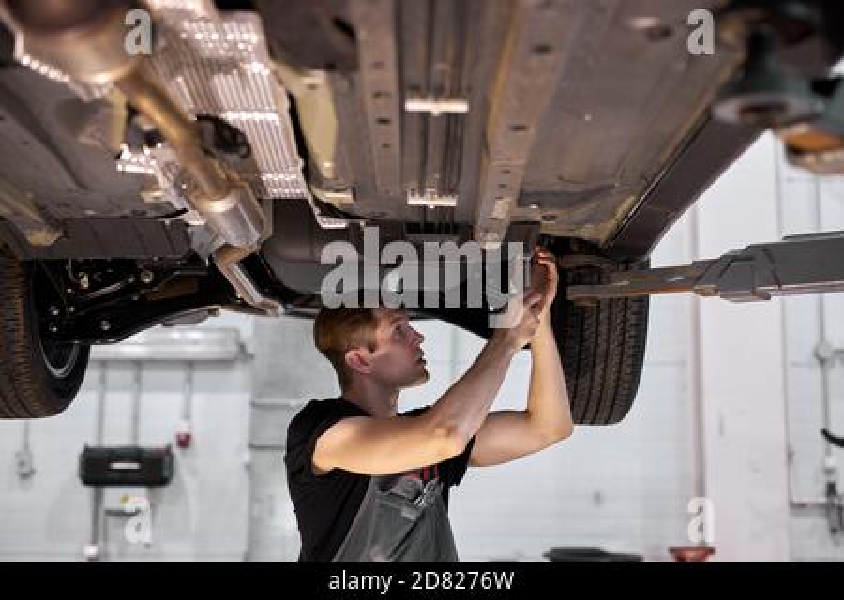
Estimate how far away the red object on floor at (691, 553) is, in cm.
623.8
